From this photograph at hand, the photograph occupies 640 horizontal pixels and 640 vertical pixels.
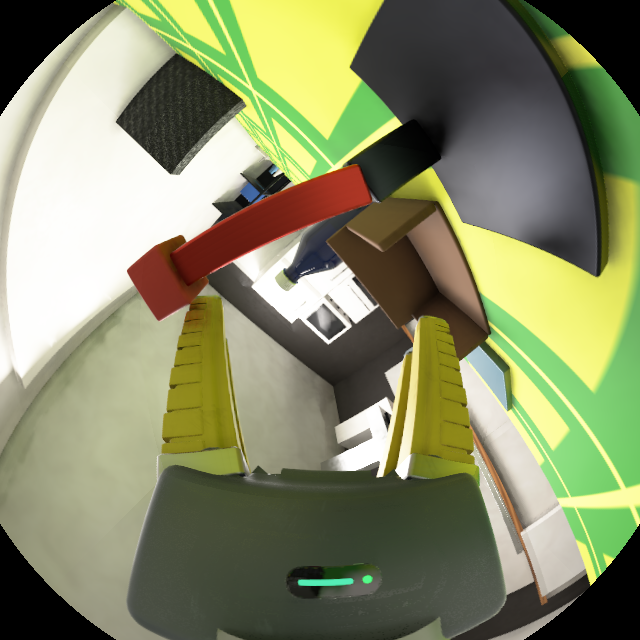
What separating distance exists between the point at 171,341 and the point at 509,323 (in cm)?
258.3

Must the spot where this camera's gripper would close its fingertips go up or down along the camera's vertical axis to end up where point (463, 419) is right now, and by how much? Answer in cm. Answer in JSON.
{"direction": "down", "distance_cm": 2.8}

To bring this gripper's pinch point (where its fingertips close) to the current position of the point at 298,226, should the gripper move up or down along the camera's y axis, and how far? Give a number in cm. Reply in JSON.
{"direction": "up", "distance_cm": 4.6}

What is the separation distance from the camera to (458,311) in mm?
255

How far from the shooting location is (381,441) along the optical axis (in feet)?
6.967

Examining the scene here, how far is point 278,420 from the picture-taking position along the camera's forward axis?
104.90 inches

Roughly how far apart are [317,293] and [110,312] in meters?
2.358

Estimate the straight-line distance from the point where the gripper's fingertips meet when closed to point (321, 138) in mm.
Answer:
261

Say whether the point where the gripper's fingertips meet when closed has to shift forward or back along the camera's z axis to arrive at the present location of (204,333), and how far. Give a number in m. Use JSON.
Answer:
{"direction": "back", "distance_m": 0.051}

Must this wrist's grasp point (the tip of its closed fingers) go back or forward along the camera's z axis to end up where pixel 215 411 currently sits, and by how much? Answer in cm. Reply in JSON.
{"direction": "back", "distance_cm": 8.4}

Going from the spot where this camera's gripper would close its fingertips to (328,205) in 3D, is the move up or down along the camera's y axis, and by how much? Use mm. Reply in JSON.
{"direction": "up", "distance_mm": 53}

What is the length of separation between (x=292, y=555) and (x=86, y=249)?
46.62 inches

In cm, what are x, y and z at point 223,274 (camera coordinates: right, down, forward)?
(-147.6, -69.6, 324.0)

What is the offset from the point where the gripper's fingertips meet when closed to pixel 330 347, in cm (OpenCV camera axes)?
(19.0, 48.8, 396.0)

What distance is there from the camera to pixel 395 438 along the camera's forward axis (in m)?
0.093

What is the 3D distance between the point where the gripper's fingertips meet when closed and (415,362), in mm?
64

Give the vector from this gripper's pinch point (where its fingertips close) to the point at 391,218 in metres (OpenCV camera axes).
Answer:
(0.058, -0.091, 0.020)

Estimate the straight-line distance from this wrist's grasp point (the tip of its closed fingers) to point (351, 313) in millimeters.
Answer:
2947

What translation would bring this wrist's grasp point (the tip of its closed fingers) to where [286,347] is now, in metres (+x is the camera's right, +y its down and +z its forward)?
(-0.596, 0.481, 3.873)

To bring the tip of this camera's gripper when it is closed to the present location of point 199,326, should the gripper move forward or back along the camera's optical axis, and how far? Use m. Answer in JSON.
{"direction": "back", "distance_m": 0.048}
